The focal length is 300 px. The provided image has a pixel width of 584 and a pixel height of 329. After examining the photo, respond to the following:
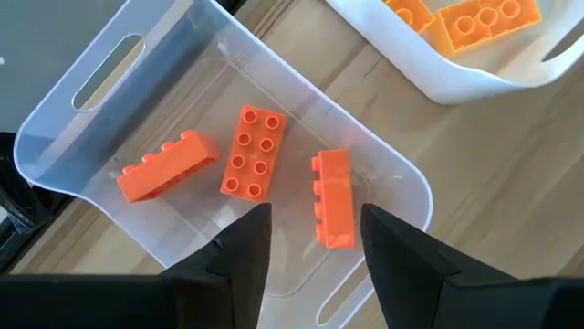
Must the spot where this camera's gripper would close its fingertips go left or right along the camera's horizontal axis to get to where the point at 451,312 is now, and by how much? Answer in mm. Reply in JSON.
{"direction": "right", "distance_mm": 21}

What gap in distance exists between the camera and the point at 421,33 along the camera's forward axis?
211mm

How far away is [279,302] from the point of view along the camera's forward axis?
8.84 inches

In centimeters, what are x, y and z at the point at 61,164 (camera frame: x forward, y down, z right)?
(18.1, -0.2, -14.4)

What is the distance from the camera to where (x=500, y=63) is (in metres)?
0.214

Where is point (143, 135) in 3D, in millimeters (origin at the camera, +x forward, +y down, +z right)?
(231, -25, -118)

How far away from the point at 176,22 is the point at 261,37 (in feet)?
0.221

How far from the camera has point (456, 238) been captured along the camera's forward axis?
21.8 centimetres

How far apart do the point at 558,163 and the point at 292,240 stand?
0.207 metres

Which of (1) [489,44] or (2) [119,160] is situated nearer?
(1) [489,44]

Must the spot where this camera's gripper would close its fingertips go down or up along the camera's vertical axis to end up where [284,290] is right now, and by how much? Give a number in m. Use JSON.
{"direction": "down", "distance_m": 0.074}

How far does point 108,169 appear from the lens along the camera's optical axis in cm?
23.1

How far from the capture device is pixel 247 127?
0.670 feet

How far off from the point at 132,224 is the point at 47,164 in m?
0.072

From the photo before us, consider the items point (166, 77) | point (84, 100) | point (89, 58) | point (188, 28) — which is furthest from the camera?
point (166, 77)

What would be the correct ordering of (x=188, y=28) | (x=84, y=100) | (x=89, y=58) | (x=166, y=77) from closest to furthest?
(x=89, y=58), (x=84, y=100), (x=188, y=28), (x=166, y=77)

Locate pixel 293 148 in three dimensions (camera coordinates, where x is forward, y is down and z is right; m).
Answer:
(0.227, -0.015, -0.001)

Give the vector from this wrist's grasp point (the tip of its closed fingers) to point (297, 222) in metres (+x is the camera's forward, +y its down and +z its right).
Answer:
(0.115, 0.023, -0.007)

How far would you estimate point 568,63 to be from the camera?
142mm

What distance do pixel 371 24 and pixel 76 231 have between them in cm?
27.3

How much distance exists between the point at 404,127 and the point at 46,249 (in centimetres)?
29.8

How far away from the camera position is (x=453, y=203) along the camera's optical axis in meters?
0.220

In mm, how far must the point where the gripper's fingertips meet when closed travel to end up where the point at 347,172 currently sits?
86

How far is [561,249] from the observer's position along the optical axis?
0.704 feet

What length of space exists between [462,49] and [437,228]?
12.7 centimetres

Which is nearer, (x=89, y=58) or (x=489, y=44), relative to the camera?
(x=89, y=58)

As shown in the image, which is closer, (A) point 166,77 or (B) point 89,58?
(B) point 89,58
